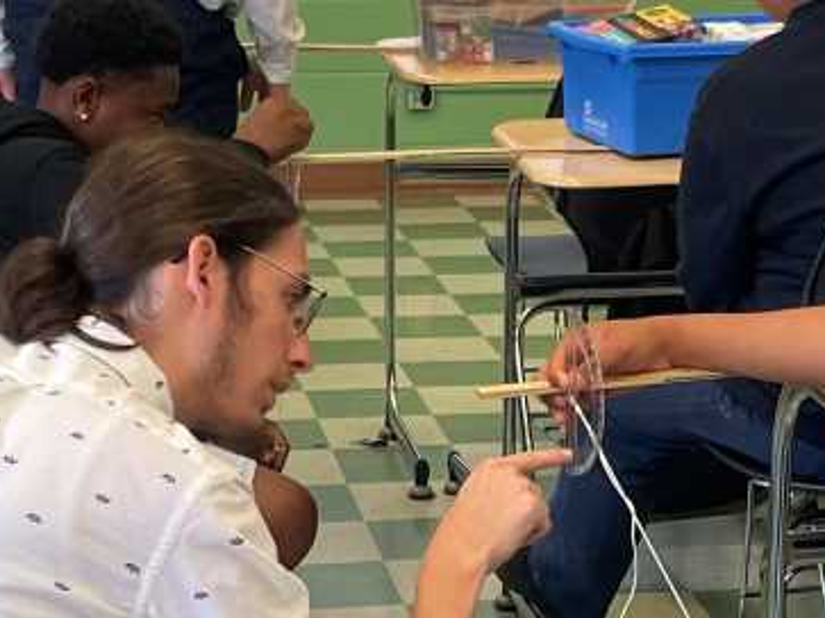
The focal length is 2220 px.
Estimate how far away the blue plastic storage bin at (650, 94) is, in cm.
361.5
